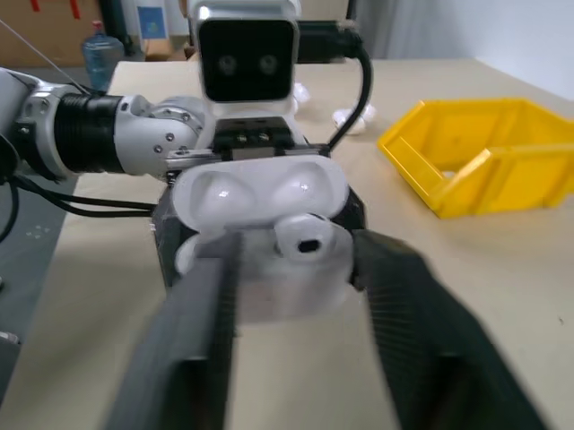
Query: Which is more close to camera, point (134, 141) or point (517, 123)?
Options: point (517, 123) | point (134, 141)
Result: point (134, 141)
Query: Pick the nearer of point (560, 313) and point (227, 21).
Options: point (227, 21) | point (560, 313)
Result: point (227, 21)
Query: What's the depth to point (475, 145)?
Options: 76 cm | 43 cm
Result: 43 cm
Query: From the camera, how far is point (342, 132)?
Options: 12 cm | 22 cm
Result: 22 cm
